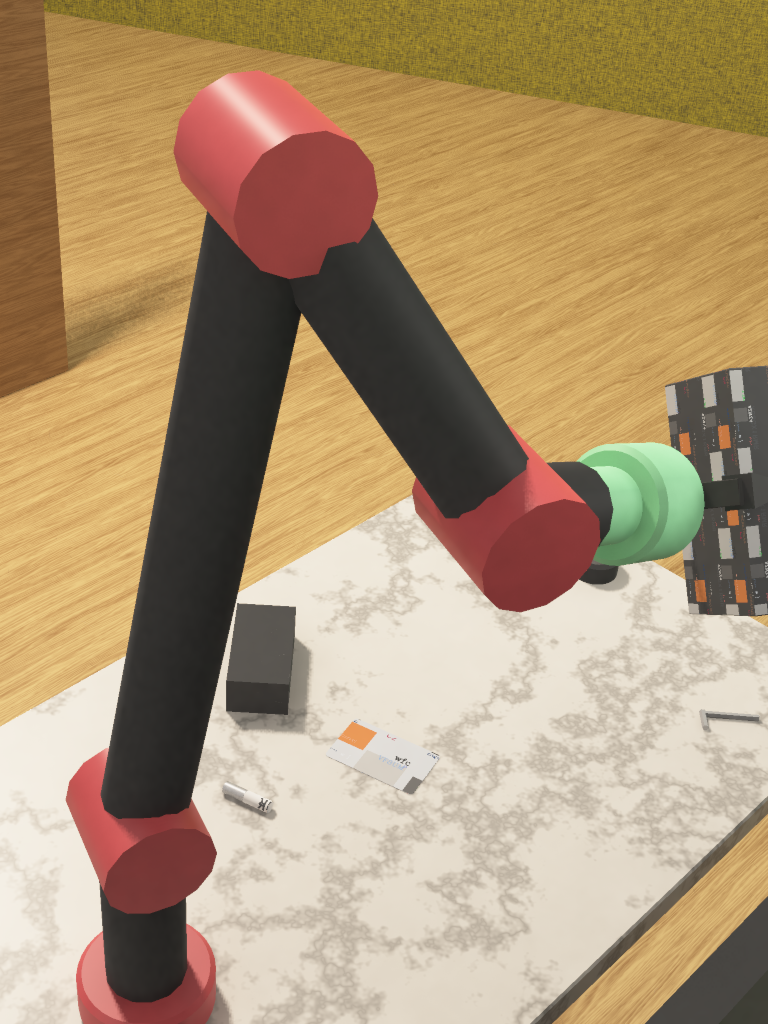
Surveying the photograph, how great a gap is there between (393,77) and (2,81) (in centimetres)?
221.8

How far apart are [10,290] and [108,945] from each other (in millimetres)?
2104

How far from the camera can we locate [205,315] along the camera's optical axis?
0.738 meters

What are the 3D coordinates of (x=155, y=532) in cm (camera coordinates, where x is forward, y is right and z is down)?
(81.2, -12.7, 1.1)

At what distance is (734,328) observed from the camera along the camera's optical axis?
346.2 cm

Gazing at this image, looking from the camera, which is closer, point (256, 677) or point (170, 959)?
point (170, 959)

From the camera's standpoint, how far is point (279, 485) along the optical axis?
2.819 metres

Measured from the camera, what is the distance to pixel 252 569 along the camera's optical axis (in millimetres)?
2606

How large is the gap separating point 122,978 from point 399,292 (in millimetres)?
540

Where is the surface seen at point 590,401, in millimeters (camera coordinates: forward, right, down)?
(3150, 445, -238)

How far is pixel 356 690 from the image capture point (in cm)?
133.0

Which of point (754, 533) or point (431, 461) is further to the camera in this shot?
point (754, 533)

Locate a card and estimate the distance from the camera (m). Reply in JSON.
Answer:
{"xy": [383, 756], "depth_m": 1.265}

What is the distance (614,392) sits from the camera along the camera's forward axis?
3187 mm

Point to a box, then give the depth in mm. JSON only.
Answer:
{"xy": [717, 447], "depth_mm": 1012}

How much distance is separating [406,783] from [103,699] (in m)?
0.282

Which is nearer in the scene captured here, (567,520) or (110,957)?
(567,520)

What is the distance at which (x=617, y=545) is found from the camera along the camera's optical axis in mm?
905

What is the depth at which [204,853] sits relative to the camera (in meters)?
0.929
